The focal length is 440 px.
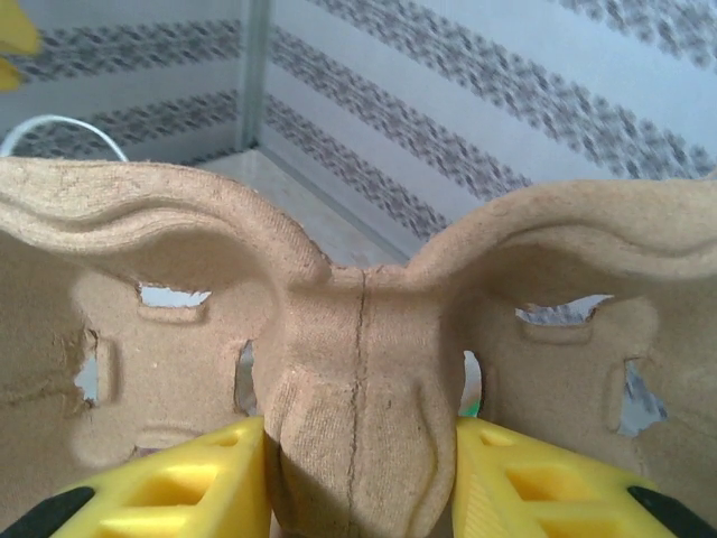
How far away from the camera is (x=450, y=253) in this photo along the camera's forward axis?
7.8 centimetres

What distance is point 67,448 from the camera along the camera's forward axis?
0.119 meters

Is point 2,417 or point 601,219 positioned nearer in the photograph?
point 601,219

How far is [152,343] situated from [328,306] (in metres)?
0.064

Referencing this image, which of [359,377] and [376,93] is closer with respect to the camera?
[359,377]

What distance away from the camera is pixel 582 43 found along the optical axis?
1.678ft

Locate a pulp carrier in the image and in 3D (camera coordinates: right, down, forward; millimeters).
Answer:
[359, 336], at (0, 12, 82)

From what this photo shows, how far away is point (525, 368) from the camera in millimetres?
120

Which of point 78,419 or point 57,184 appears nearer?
point 57,184

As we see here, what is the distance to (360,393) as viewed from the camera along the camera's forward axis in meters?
0.079

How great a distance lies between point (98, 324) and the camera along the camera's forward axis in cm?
12.0

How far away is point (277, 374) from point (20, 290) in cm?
7.1

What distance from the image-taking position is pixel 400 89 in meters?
0.698

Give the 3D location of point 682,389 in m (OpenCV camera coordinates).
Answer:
(0.082, 0.029, 0.110)

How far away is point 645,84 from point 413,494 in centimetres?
57.2

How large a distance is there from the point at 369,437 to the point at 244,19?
909 millimetres

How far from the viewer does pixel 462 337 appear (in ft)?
0.359

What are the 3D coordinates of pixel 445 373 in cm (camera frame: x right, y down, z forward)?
(1.7, 1.9, 8.6)
